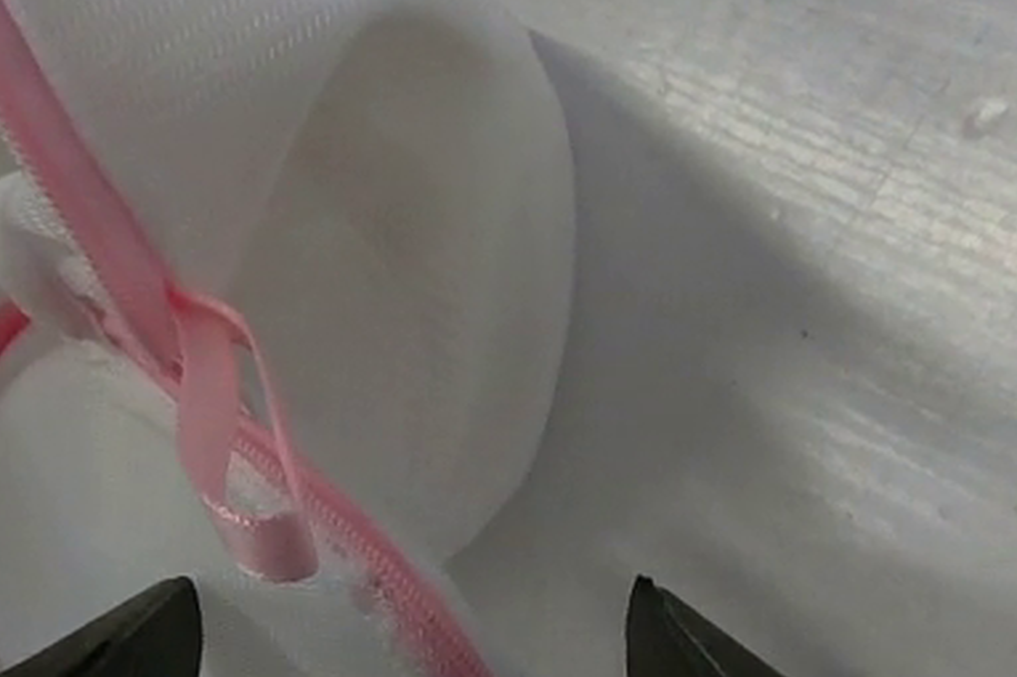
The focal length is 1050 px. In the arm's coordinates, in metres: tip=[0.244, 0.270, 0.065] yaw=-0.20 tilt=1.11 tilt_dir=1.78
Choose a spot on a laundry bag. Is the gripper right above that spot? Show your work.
Laundry bag: at (110, 184)
Where the gripper would land: (409, 607)
Offset right in the image ≈ 0.002 m
Offset up in the image ≈ 0.046 m
Image right, in the arm's axes = (cos(yaw), sin(yaw)) = (cos(-0.20), sin(-0.20)) = (0.980, -0.199)
Image up, in the arm's axes = (-sin(yaw), cos(yaw)) = (0.199, 0.980)
Move = offset right * image right + offset up * image up = 0.002 * (0.980, -0.199) + 0.046 * (0.199, 0.980) = (0.011, 0.045) m
New position = tip + move = (0.244, 0.270) + (0.011, 0.045) = (0.255, 0.315) m
Length of the move = sqrt(0.011^2 + 0.045^2) = 0.046 m
Lined up (within 0.02 m)? 0.046 >= 0.02, so no
